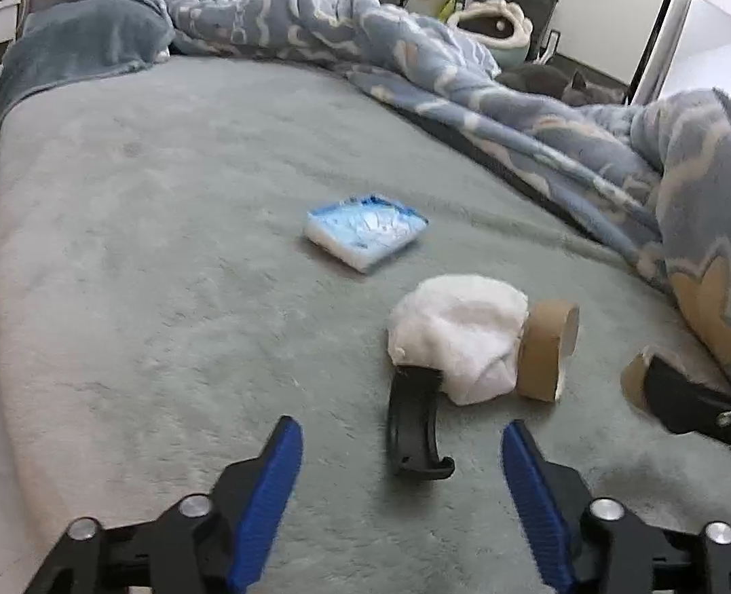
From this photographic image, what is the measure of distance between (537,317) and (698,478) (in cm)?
14.2

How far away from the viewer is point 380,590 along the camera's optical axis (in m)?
0.116

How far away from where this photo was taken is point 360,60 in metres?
0.748

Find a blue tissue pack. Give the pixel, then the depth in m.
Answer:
(368, 230), 0.269 m

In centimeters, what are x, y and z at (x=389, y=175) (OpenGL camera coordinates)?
(2.2, 11.7, -38.9)

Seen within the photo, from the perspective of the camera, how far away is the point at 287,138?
419mm

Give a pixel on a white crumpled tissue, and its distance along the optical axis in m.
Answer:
(461, 342), 0.176 m

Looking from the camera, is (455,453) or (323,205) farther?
(323,205)

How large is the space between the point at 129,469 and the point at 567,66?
2256mm

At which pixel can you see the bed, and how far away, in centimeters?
(147, 250), 23.7 centimeters

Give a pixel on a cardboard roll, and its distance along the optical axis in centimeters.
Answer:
[546, 349], 17.8 centimeters

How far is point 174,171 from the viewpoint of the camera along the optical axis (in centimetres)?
32.2

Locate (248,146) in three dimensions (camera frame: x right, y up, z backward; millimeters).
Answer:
(-118, 149, -384)

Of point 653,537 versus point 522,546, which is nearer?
point 653,537

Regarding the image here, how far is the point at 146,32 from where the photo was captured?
683 mm

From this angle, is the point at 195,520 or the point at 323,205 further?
the point at 323,205

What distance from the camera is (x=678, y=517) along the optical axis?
0.472 ft

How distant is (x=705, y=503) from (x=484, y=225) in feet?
0.885

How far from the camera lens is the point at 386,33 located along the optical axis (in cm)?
61.6

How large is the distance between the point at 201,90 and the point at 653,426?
2.183 feet

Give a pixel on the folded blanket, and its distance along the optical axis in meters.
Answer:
[709,189], 0.234 meters

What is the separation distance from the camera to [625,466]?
0.168m
